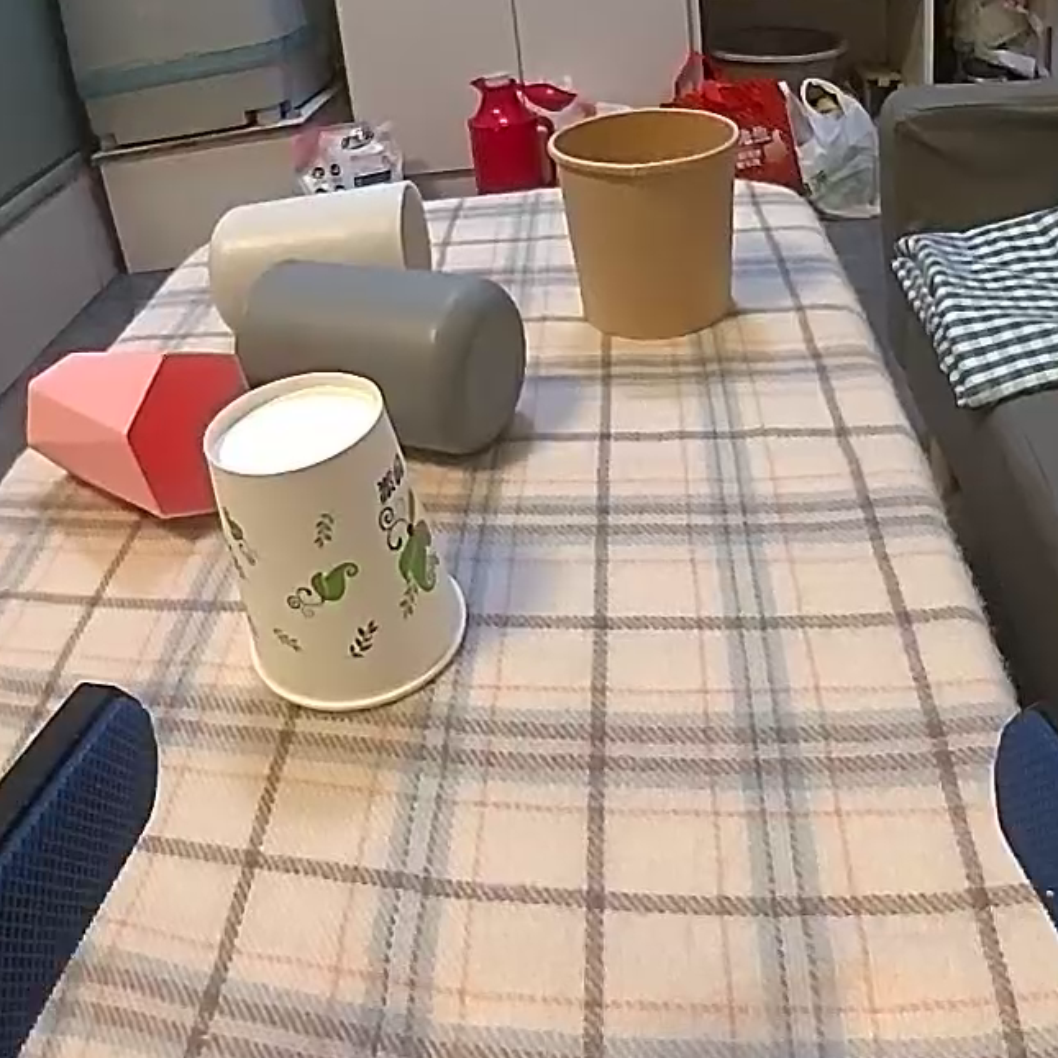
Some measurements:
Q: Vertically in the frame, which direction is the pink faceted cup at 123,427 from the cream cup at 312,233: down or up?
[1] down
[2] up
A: [1] down
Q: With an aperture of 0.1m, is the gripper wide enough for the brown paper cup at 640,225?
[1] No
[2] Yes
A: [2] Yes
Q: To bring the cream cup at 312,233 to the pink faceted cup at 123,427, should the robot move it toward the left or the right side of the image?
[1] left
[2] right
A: [1] left
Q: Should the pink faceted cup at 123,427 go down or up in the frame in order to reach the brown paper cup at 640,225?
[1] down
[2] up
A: [2] up
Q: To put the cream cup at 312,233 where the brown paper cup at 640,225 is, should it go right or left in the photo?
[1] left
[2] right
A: [2] right
